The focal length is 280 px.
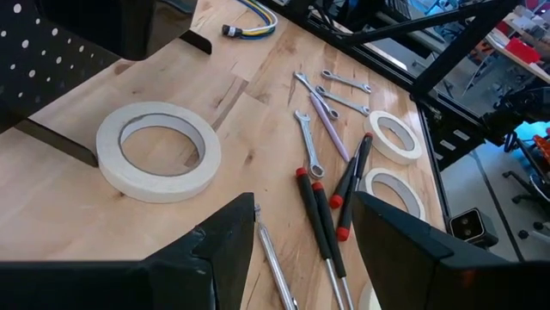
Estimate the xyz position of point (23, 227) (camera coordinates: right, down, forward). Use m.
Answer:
(-0.183, 0.050, 0.198)

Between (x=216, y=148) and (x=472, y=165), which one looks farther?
(x=472, y=165)

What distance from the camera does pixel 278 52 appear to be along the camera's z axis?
534mm

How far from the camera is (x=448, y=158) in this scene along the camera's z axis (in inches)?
30.86

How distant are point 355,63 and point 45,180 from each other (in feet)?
2.104

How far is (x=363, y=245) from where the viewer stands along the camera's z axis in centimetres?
9.3

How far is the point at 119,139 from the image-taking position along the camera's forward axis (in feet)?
0.837

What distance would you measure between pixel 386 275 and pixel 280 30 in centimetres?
61.2

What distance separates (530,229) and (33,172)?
3296 mm

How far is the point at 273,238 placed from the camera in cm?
28.2

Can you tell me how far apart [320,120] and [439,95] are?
46.9 centimetres

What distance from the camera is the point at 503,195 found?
8.493ft

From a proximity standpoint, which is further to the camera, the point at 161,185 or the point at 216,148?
the point at 216,148

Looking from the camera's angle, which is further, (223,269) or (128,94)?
(128,94)

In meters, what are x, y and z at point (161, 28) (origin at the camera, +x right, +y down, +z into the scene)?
(-0.072, -0.080, 0.172)

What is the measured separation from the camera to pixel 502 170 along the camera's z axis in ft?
9.721

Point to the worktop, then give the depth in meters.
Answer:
(249, 137), 0.358 meters

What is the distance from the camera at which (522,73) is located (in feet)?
10.470
